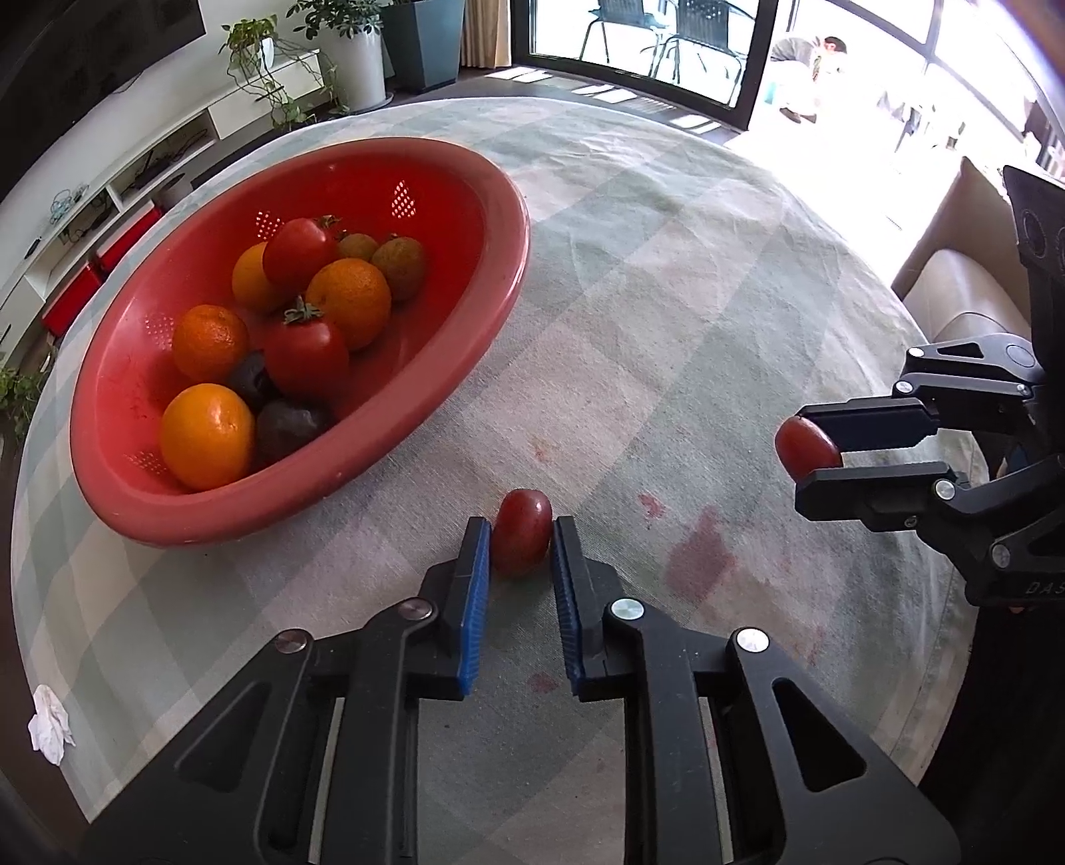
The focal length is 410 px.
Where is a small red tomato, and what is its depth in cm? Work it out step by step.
Location: (523, 521)
Endpoints: (517, 575), (526, 489)
Size in pixels = sqrt((526 - 517)^2 + (575 - 489)^2) = 86 px
Actual size ≈ 2.6 cm
Distance = focal length * actual size / size in pixels = 410 * 2.6 / 86 = 12.4 cm
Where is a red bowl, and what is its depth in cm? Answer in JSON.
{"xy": [438, 193], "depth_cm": 15.2}
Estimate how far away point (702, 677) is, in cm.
6.4
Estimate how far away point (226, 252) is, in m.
0.161
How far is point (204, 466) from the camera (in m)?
0.104
